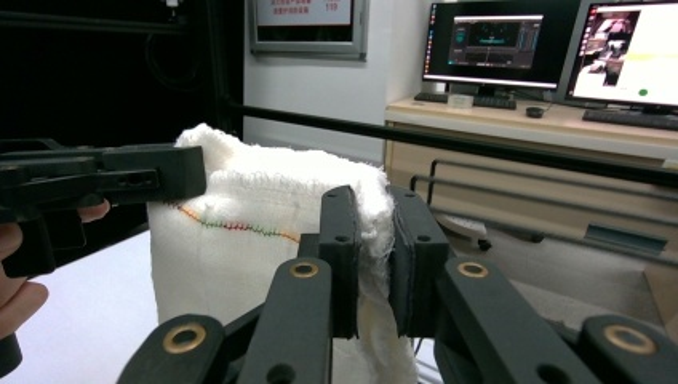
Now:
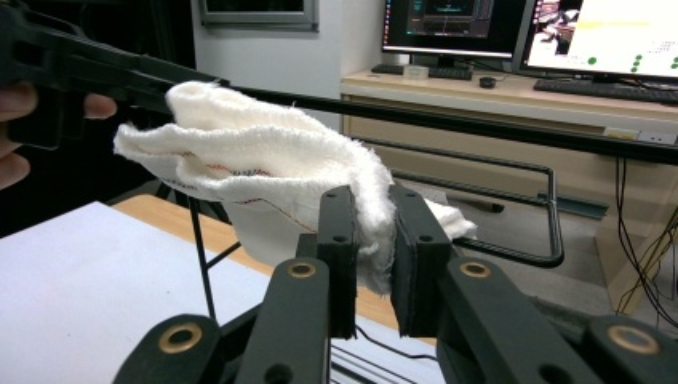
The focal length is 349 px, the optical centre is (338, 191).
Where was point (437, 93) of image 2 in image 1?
[482, 122]
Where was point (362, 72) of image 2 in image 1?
[405, 100]
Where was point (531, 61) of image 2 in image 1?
[577, 92]
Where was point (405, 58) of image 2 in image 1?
[442, 86]
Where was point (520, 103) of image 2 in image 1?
[569, 133]
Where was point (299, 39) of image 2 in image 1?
[346, 67]
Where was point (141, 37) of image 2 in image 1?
[197, 64]
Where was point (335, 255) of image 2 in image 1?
on the gripper
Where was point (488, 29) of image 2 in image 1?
[532, 60]
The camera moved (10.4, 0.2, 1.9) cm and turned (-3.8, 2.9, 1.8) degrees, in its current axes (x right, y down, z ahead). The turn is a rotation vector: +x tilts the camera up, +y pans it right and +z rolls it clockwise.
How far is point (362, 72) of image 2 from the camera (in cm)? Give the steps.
In image 1: (405, 100)
Lens distortion: small
With the camera's turn undone = (405, 100) rotated by (3.8, -2.9, -1.8) degrees = (385, 74)
Disparity in x = 385 - 362 = 23 px
Pixels from centre = 385 - 338 = 47 px
Depth = (focal length * move right - pixels from centre * move ahead) / disparity = (349 * 10.4 - 47 * 1.9) / 23 = (3629.6 - 89.3) / 23 = 3540.3 / 23 = 153.9 cm
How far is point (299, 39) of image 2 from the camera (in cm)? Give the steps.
In image 1: (346, 67)
Lens distortion: small
With the camera's turn undone = (346, 67) rotated by (3.8, -2.9, -1.8) degrees = (324, 40)
Disparity in x = 324 - 299 = 25 px
Pixels from centre = 324 - 338 = -14 px
Depth = (focal length * move right - pixels from centre * move ahead) / disparity = (349 * 10.4 - (-14) * 1.9) / 25 = (3629.6 - (-26.6)) / 25 = 3656.2 / 25 = 146.2 cm
